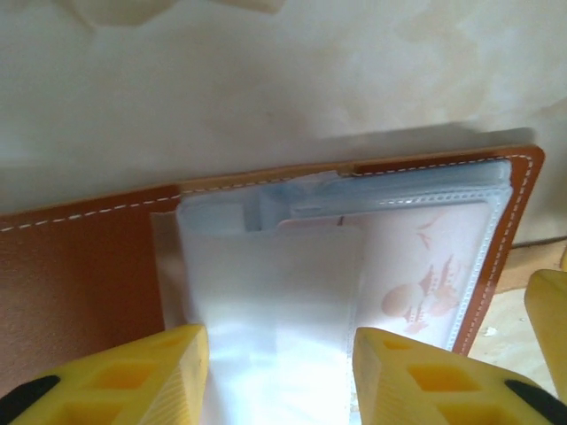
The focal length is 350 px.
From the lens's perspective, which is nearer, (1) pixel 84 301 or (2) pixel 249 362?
(1) pixel 84 301

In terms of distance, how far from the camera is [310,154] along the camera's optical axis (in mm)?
87

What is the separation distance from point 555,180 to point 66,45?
140 mm

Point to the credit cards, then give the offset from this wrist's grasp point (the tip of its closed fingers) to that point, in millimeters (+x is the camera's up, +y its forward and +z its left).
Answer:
(426, 284), offset (13, 15, -46)

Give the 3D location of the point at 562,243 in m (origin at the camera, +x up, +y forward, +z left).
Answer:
(-0.010, 0.130, -0.108)

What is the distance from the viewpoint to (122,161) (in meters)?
0.077

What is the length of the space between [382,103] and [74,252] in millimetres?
81

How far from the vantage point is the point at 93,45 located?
2.55 inches

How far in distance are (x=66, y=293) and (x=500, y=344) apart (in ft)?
0.581

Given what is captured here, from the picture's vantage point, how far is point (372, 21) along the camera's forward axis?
75 mm

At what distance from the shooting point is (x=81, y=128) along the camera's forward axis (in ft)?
0.235

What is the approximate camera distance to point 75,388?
6.1 cm

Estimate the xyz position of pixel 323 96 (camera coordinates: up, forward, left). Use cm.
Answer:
(2.8, 8.0, -1.1)

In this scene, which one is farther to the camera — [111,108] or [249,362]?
[249,362]

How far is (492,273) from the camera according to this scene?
0.391ft

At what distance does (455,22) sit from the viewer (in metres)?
0.079

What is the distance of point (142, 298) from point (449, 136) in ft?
0.305

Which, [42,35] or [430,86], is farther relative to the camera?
[430,86]
